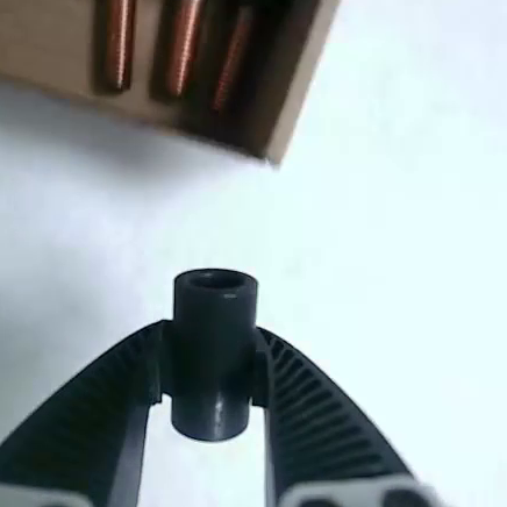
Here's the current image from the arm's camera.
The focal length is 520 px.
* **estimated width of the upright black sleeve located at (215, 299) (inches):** 0.9
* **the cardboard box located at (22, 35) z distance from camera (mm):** 163
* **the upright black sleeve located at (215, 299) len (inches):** 1.7
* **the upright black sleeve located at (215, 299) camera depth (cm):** 11.8
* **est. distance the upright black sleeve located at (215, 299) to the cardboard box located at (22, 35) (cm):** 10.9
